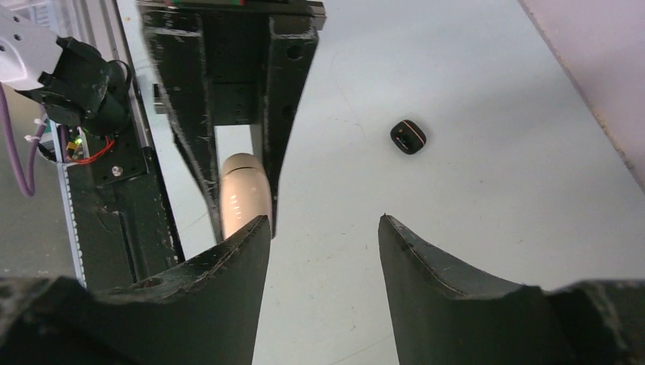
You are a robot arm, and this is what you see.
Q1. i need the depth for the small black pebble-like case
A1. 0.505 m

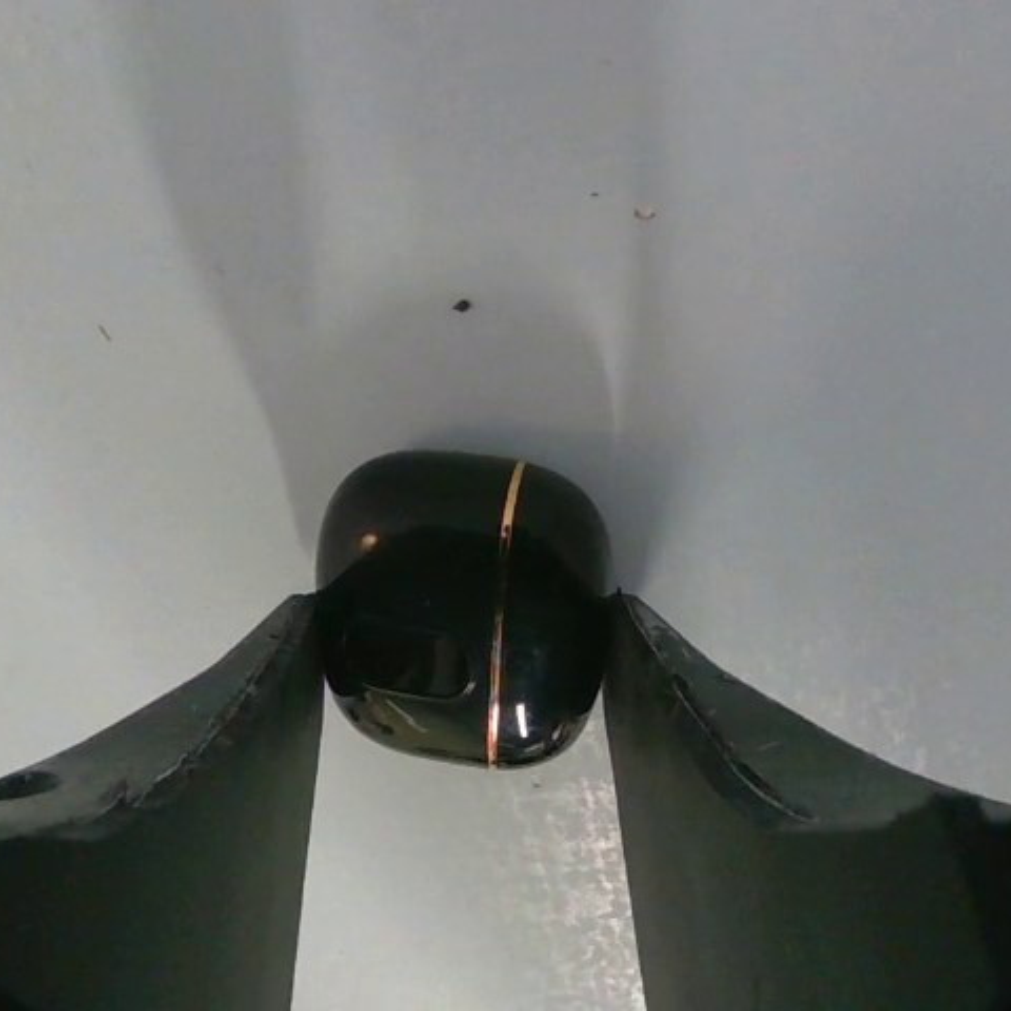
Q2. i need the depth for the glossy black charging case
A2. 0.130 m

